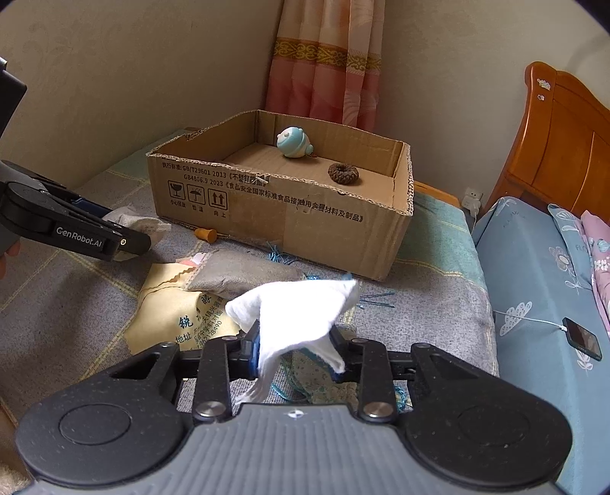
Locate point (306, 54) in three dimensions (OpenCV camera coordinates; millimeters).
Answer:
(30, -608, 673)

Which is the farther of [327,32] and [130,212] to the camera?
[327,32]

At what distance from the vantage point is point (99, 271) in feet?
0.731

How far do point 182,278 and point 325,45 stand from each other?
0.788m

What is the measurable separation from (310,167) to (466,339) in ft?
0.996

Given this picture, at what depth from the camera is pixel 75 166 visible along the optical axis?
0.317 metres

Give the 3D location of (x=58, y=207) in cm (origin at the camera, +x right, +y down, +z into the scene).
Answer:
(-13.6, -3.1, 11.8)

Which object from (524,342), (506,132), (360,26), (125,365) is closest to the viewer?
(125,365)

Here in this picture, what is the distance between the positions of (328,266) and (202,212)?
13.1 centimetres

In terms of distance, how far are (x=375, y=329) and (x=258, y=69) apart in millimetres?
804

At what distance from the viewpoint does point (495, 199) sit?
3.053 ft

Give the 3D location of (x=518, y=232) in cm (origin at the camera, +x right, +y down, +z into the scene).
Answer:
(69.2, -8.9, 68.1)

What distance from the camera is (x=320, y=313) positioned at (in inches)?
5.09

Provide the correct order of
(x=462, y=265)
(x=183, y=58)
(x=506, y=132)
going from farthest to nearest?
(x=506, y=132) > (x=183, y=58) > (x=462, y=265)

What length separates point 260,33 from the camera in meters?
0.607

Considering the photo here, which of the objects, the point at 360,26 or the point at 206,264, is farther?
the point at 360,26

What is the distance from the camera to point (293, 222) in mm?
237

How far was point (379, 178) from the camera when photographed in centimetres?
40.3

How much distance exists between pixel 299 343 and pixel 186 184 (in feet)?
0.652

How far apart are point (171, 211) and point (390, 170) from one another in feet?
1.063

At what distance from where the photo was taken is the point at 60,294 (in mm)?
194

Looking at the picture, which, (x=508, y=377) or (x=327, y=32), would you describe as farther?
(x=327, y=32)

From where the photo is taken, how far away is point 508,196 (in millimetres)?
848
